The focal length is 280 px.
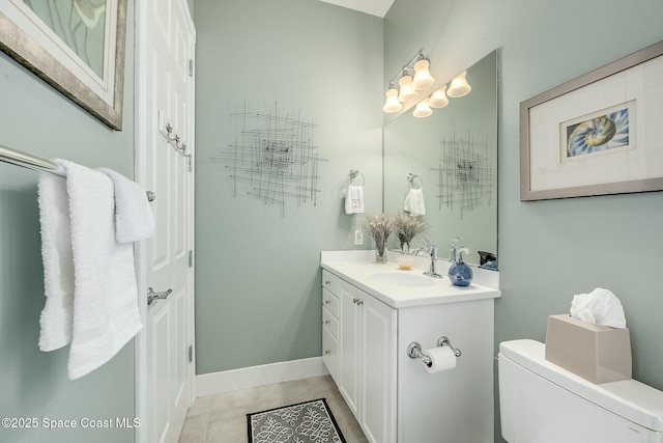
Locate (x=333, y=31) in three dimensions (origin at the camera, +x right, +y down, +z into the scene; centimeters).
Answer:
(1, -152, 221)

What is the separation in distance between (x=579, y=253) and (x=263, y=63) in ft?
7.10

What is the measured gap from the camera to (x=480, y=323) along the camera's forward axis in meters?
1.29

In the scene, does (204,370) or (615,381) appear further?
(204,370)

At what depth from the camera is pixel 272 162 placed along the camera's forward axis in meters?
2.05

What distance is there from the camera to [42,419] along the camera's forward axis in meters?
0.52

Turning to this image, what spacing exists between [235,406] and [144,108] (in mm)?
1801

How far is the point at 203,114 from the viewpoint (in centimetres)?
191

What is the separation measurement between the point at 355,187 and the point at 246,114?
966 mm

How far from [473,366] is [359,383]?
567mm

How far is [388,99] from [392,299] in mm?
1583

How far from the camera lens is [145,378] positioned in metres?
0.99

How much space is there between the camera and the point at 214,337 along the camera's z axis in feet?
6.38

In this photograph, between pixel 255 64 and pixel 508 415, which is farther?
pixel 255 64

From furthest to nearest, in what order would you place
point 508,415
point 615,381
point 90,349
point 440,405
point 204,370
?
point 204,370, point 440,405, point 508,415, point 615,381, point 90,349

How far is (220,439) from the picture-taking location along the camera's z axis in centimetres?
152

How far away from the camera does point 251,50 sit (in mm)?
2014

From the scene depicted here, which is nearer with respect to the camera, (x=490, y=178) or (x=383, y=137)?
(x=490, y=178)

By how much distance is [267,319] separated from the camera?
2057mm

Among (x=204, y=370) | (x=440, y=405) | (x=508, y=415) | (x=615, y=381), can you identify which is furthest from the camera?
(x=204, y=370)

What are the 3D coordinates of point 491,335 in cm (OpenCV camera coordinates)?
(76, 54, 131)

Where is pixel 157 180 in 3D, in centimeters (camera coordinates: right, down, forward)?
(-72, -17, 115)

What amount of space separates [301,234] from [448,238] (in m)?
1.03
